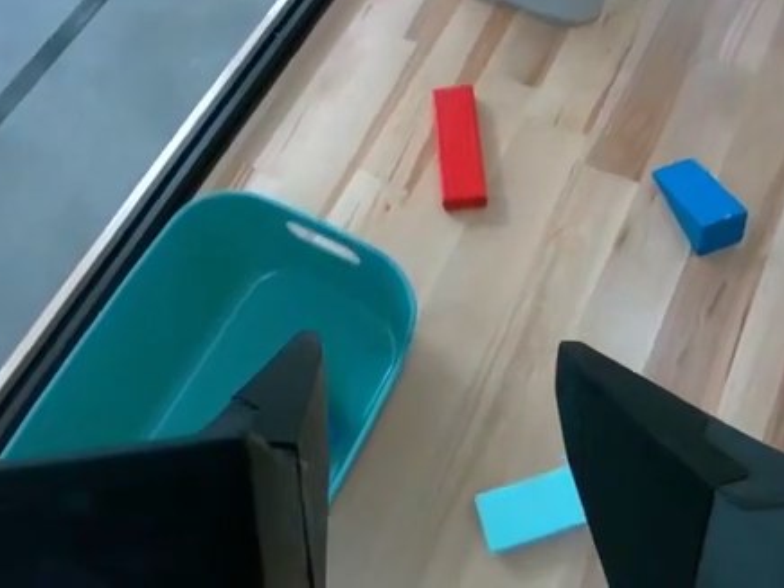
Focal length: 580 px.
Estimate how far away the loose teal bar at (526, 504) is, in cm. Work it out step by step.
True size ~ 3.1 cm
Endpoints: (519, 481), (538, 540)
Apparent size = sqrt((538 - 519)**2 + (540 - 481)**2) = 62 px
Depth = focal length * true size / apparent size = 580 * 3.1 / 62 = 29.0 cm
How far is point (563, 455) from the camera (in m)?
0.33
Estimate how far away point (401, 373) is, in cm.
35.2
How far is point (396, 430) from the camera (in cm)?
34.0
